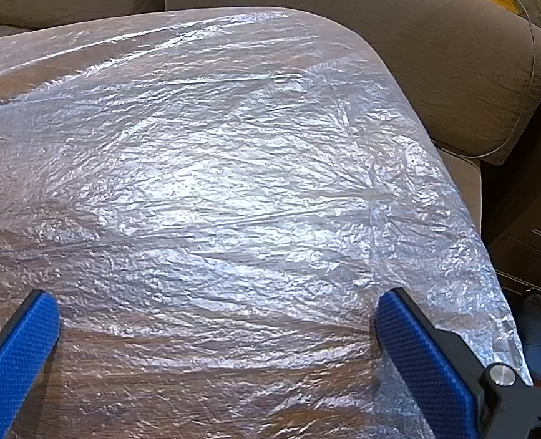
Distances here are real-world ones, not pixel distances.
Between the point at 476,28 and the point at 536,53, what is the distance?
149 millimetres

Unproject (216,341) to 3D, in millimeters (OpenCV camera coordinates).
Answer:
(-14, 33, 100)

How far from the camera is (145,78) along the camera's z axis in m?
0.15

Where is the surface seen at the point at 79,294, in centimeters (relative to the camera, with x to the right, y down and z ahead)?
(-5.5, 2.3, 10.2)

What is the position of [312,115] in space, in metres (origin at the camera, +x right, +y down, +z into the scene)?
(0.017, -0.041, 0.148)

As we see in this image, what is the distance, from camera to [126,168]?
12.7 centimetres

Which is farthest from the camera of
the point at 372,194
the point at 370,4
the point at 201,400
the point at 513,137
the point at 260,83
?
the point at 513,137

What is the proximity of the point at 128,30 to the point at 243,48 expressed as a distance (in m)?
0.06

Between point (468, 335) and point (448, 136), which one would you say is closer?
point (468, 335)

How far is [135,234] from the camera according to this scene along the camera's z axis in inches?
4.48

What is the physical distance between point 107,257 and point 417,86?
0.81m

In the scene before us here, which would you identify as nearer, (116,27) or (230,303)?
(230,303)

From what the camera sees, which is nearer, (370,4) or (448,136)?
(370,4)

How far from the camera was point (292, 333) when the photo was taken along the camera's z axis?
0.337 ft

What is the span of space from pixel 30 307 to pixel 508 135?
0.93 m

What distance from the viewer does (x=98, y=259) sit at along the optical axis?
0.11 meters

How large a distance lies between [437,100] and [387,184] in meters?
0.76

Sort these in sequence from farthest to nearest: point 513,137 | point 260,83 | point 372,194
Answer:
point 513,137, point 260,83, point 372,194

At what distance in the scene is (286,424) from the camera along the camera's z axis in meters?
0.09

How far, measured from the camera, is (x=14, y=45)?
15.8cm

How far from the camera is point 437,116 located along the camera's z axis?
79.3 cm

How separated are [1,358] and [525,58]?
2.904ft

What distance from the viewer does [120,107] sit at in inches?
5.60
